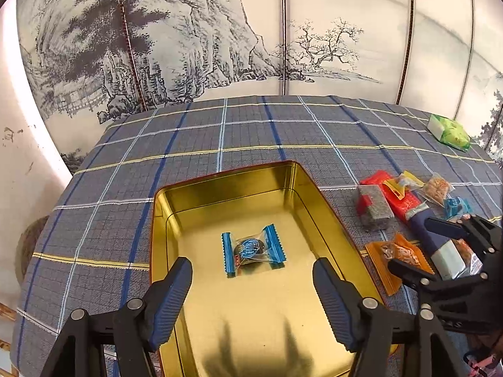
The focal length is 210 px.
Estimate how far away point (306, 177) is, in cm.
23.8
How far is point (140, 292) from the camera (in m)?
0.197
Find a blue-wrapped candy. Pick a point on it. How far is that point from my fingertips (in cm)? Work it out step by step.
Where the fingertips would meet: pixel (252, 261), depth ~ 13.1 cm
Blue-wrapped candy: pixel (263, 247), depth ~ 21.4 cm
Ahead = object depth - fingertip depth = 21.4 - 13.1 = 8.3 cm
Right of the fingertips ~ 1.0 cm
Down from the fingertips ~ 0.8 cm
Distance = sqrt(ahead**2 + right**2 + down**2) = sqrt(8.3**2 + 1.0**2 + 0.8**2) = 8.4 cm
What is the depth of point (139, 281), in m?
0.205
